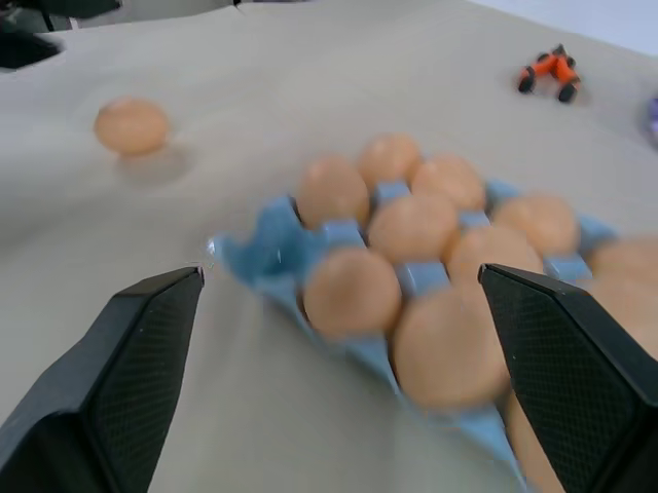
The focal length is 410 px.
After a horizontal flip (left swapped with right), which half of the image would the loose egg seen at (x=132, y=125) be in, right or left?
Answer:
right
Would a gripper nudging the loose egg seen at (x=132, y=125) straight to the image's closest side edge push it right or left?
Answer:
left
